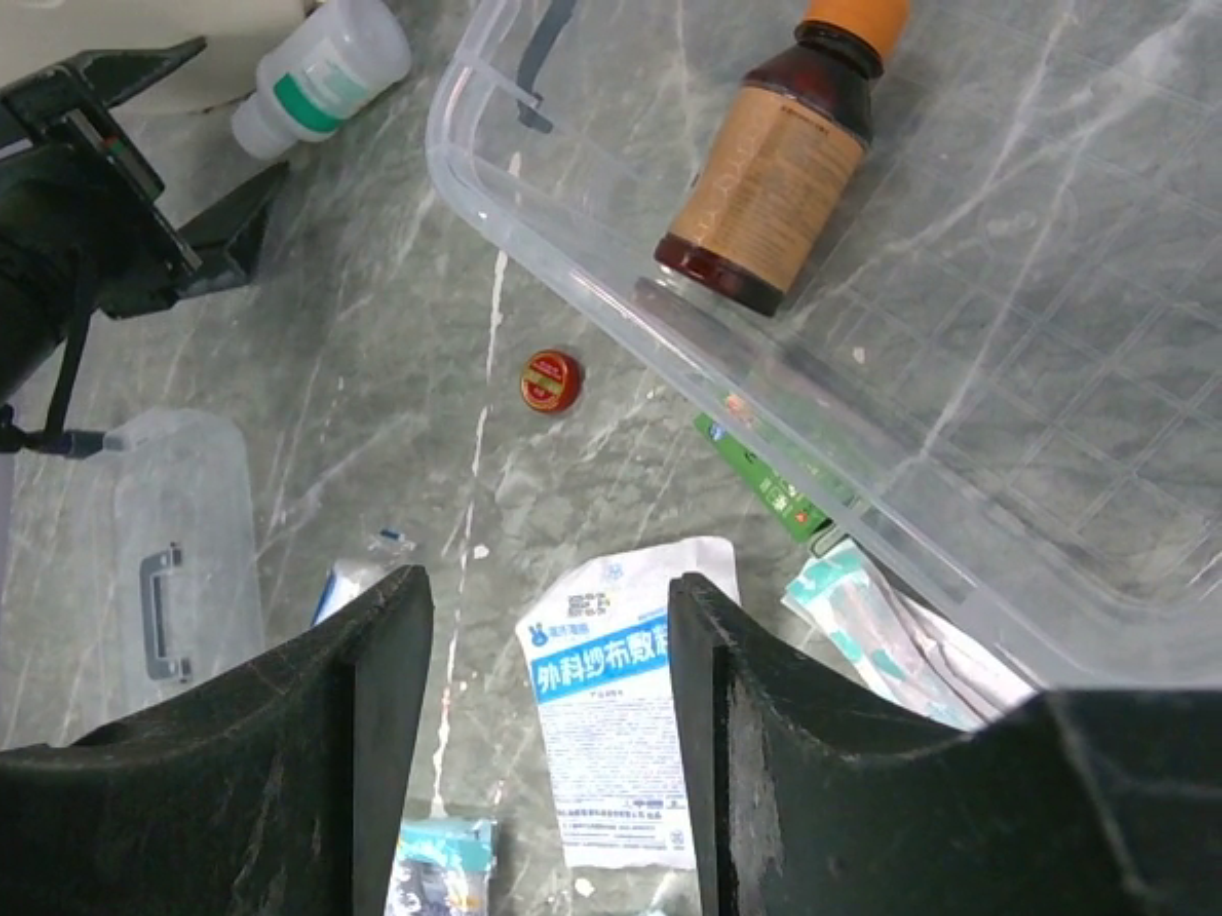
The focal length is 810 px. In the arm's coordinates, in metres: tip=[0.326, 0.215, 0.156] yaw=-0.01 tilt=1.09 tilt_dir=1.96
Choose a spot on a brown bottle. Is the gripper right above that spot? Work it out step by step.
Brown bottle: pixel (795, 134)
Spot straight below the gripper: (816, 566)
Error right in the image ~ 0.008 m (measured parallel to the ground, though from here the point appears left of the landing spot)
Error up in the image ~ 0.126 m
Image right, in the arm's axes = (cos(yaw), sin(yaw)) = (cos(-0.01), sin(-0.01)) = (1.000, -0.010)
Image up, in the arm's axes = (-sin(yaw), cos(yaw)) = (0.010, 1.000)
Move = error right * image right + error up * image up = 0.008 * (1.000, -0.010) + 0.126 * (0.010, 1.000) = (0.009, 0.126) m
Target = tip + move = (0.326, 0.215) + (0.009, 0.126) = (0.335, 0.341) m
Distance to move = sqrt(0.009**2 + 0.126**2) = 0.126 m
Lined up (within 0.02 m)? 0.126 >= 0.02, so no
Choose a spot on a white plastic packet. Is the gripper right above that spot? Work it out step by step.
White plastic packet: pixel (594, 637)
Spot straight below the gripper: (816, 566)
Error right in the image ~ -0.084 m
Error up in the image ~ -0.027 m
Image right, in the arm's axes = (cos(yaw), sin(yaw)) = (cos(-0.01), sin(-0.01)) = (1.000, -0.010)
Image up, in the arm's axes = (-sin(yaw), cos(yaw)) = (0.010, 1.000)
Move = error right * image right + error up * image up = -0.084 * (1.000, -0.010) + (-0.027) * (0.010, 1.000) = (-0.084, -0.026) m
Target = tip + move = (0.326, 0.215) + (-0.084, -0.026) = (0.242, 0.189) m
Distance to move = sqrt((-0.084)**2 + (-0.026)**2) = 0.088 m
Lined up (within 0.02 m)? 0.088 >= 0.02, so no
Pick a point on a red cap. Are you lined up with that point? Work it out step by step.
Red cap: pixel (553, 374)
Spot straight below the gripper: (816, 566)
Error right in the image ~ -0.109 m
Error up in the image ~ 0.076 m
Image right, in the arm's axes = (cos(yaw), sin(yaw)) = (cos(-0.01), sin(-0.01)) = (1.000, -0.010)
Image up, in the arm's axes = (-sin(yaw), cos(yaw)) = (0.010, 1.000)
Move = error right * image right + error up * image up = -0.109 * (1.000, -0.010) + 0.076 * (0.010, 1.000) = (-0.108, 0.077) m
Target = tip + move = (0.326, 0.215) + (-0.108, 0.077) = (0.218, 0.292) m
Distance to move = sqrt((-0.108)**2 + 0.077**2) = 0.133 m
Lined up (within 0.02 m)? 0.133 >= 0.02, so no
